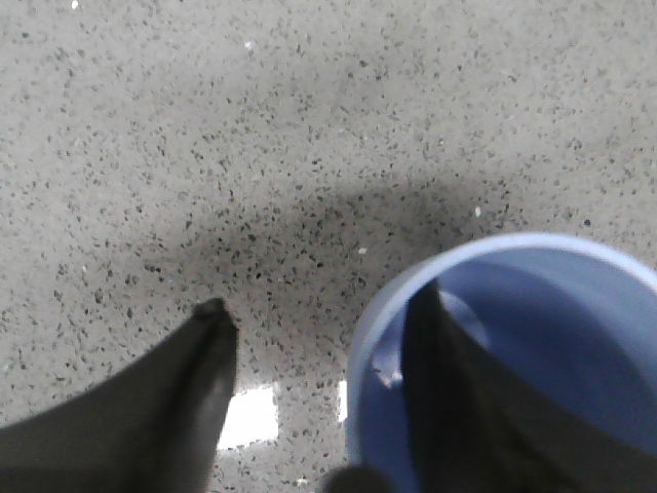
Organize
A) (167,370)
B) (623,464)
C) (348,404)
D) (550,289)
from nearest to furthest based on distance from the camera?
(623,464)
(167,370)
(348,404)
(550,289)

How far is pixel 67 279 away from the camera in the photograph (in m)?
0.20

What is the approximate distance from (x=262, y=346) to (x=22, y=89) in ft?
0.48

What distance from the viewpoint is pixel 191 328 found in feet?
0.34

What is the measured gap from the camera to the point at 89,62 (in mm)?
214

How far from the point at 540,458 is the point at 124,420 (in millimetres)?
55

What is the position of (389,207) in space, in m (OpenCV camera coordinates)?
(0.025, -0.007, 0.211)

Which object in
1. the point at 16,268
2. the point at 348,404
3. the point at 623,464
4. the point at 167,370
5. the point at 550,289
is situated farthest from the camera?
the point at 16,268

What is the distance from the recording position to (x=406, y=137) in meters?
0.21

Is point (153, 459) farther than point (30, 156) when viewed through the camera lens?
No

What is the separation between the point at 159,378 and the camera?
8.3 centimetres

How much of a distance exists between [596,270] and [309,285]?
113 millimetres

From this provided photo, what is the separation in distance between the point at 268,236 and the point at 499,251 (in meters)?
0.10

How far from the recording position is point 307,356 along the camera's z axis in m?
0.20

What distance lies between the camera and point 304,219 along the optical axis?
210mm

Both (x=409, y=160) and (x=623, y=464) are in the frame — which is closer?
(x=623, y=464)

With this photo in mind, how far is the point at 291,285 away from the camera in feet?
0.68

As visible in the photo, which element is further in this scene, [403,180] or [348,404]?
[403,180]

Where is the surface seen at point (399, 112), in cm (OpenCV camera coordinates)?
(3.0, -4.8, 21.5)

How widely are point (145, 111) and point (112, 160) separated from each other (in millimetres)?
25

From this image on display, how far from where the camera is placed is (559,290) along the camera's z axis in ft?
0.46

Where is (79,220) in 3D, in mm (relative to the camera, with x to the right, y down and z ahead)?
(-102, -1, 207)

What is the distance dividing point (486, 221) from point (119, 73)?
0.17 metres
